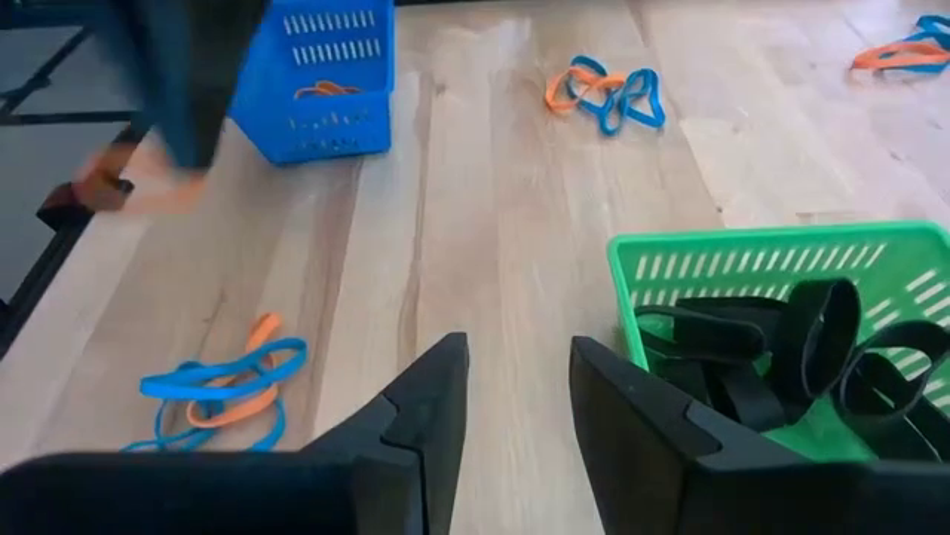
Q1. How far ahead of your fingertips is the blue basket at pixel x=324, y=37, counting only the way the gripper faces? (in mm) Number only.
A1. 354

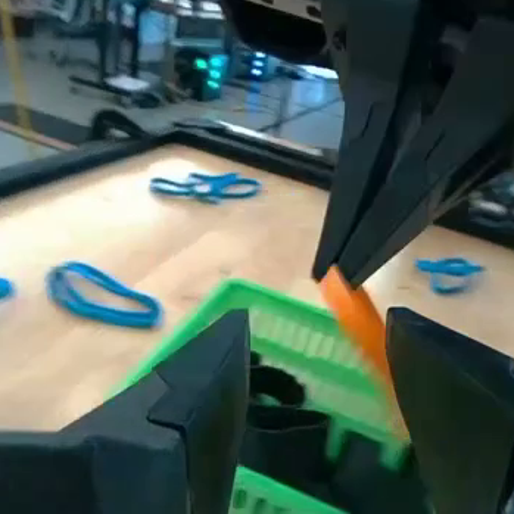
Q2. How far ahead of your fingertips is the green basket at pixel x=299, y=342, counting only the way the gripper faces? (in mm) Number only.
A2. 121

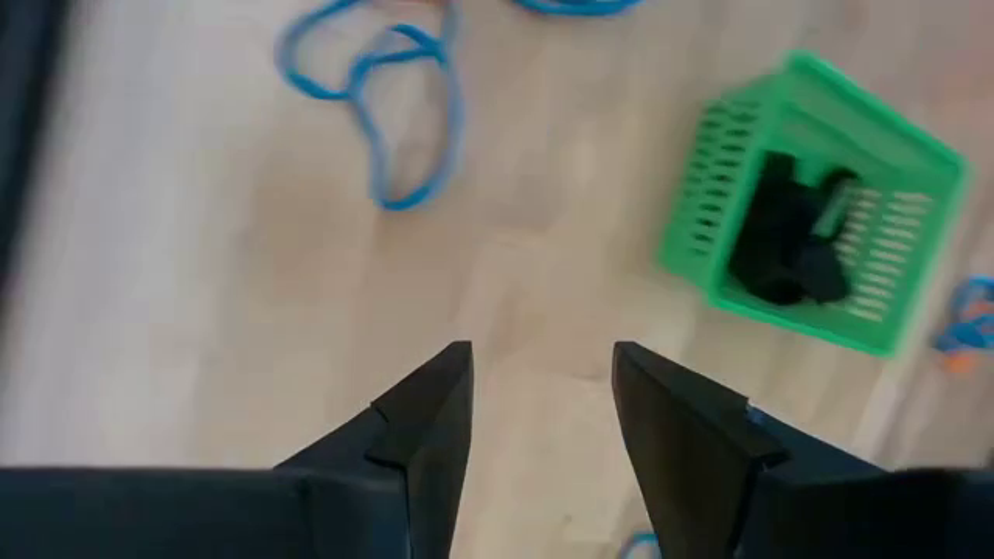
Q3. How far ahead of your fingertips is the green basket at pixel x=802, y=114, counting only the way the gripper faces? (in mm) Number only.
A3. 171

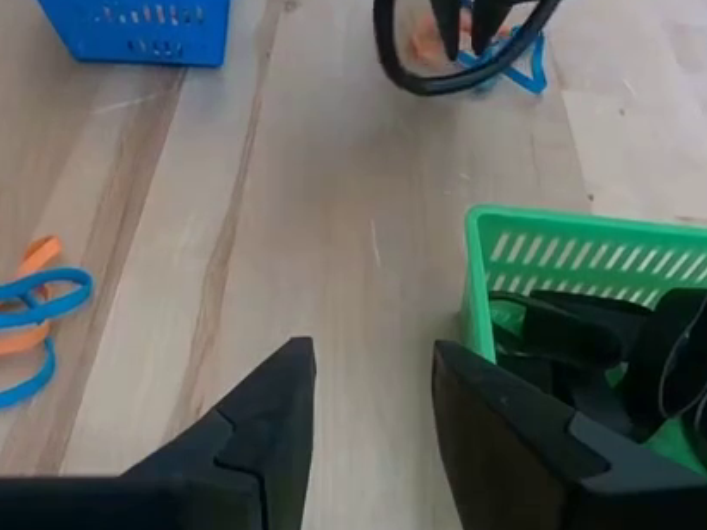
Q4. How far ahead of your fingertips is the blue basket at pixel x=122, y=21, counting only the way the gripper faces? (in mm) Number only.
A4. 231

